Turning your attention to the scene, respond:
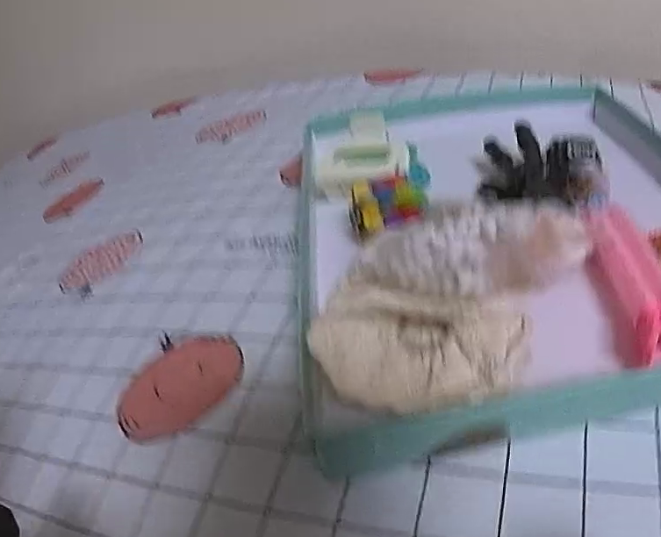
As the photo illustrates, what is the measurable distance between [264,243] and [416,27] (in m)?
0.369

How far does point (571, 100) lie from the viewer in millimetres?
392

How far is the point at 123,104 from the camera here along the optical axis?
75.9 centimetres

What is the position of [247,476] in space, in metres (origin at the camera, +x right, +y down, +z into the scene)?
(-0.036, 0.080, 0.204)

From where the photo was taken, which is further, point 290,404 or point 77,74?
point 77,74

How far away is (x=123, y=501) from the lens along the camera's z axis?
21.1 centimetres

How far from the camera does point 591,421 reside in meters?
0.180

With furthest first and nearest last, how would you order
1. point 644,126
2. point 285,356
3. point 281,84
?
point 281,84 → point 644,126 → point 285,356

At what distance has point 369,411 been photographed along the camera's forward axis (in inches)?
7.49

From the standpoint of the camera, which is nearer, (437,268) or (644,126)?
(437,268)

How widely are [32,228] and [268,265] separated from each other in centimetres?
34.2

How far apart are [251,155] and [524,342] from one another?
0.329 meters

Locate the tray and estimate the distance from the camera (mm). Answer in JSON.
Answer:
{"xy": [555, 404], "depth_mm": 171}

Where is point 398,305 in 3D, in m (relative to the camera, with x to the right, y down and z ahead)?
(0.026, 0.015, 0.210)

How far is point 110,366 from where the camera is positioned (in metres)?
0.286

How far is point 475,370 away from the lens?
19.7 centimetres

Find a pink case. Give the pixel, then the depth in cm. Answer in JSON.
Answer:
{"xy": [643, 290], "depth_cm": 19.9}

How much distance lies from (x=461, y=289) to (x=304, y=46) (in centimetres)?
52.0

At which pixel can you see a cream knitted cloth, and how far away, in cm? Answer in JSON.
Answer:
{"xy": [432, 317], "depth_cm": 20.8}

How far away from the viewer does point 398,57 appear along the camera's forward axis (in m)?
0.593
